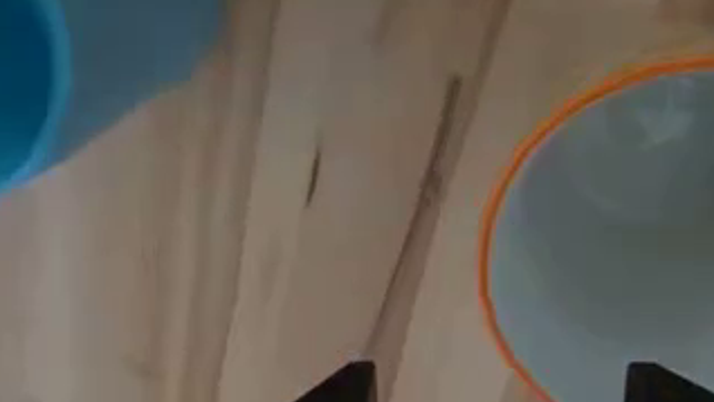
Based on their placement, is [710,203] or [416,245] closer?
[710,203]

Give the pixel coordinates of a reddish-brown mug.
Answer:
(712, 248)

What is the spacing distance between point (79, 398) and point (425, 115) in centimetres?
21.3

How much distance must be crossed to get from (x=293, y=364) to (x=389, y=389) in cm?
4.1

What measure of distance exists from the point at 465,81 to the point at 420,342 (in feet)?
0.339

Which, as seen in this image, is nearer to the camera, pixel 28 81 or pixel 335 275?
pixel 28 81

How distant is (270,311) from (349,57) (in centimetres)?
10.8

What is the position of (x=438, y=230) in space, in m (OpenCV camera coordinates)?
(0.030, 0.011, 0.262)

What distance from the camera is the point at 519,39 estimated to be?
0.230 metres

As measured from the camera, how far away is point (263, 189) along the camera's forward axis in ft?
0.904

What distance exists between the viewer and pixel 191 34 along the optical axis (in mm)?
234

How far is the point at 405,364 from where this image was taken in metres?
0.287

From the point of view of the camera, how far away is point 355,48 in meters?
0.247

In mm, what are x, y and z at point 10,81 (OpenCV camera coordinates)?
(-99, -34, 228)

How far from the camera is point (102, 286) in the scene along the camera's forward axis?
314 millimetres

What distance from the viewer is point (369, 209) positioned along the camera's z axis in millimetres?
266

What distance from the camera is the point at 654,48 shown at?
0.718 ft

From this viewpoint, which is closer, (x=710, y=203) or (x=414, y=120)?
(x=710, y=203)
